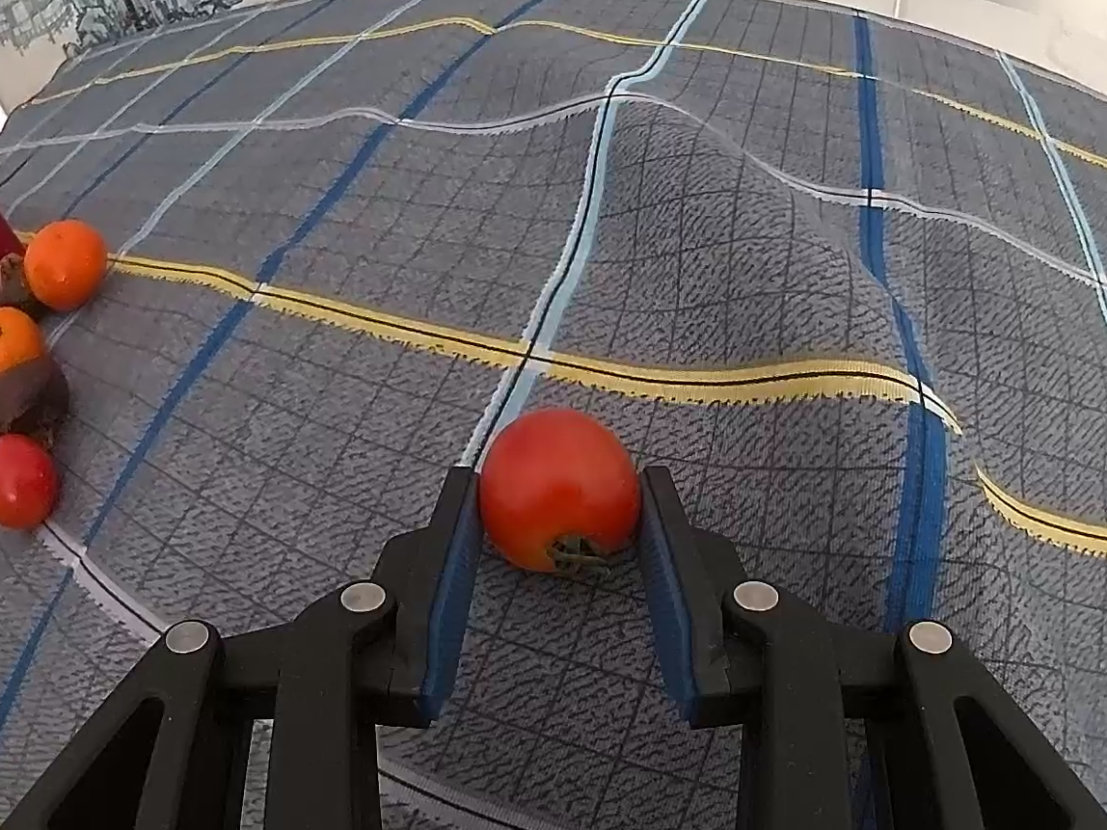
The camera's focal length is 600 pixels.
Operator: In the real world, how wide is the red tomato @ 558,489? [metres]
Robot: Looks like 0.030 m.
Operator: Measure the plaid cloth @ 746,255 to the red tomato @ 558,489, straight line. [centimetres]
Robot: Estimated: 8.2 cm.
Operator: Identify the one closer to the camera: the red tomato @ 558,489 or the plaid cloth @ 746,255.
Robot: Going with the red tomato.
